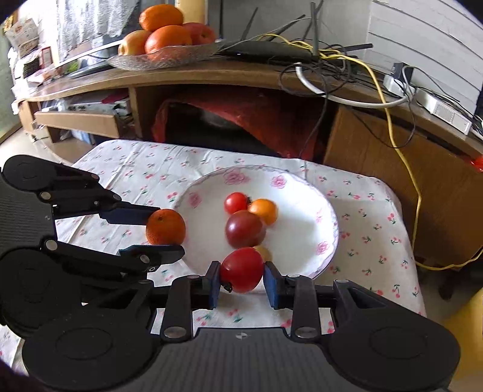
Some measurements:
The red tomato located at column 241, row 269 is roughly 3 centimetres across.
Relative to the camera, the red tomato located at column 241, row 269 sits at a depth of 13 centimetres.
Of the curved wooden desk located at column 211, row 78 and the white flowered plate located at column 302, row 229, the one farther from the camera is the curved wooden desk.
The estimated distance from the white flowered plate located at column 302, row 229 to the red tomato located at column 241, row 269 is 13 centimetres.
